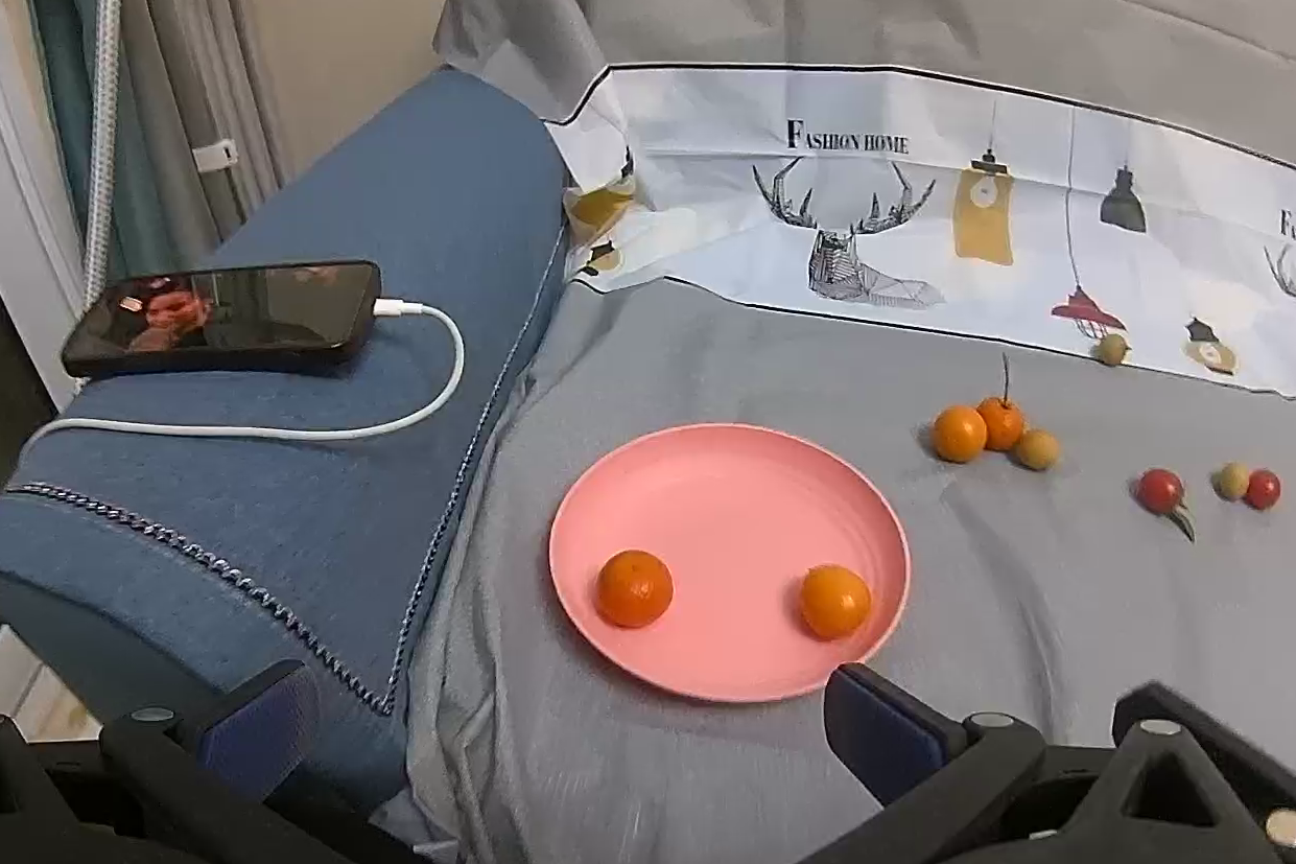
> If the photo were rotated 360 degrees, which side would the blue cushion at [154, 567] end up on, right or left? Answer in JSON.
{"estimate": "left"}
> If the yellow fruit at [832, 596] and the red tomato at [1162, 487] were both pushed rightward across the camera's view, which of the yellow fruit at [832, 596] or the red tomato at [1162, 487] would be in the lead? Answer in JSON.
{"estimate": "the red tomato"}
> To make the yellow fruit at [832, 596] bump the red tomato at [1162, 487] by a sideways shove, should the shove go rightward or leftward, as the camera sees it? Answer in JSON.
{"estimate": "rightward"}
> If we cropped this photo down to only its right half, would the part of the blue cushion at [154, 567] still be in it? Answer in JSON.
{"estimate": "no"}
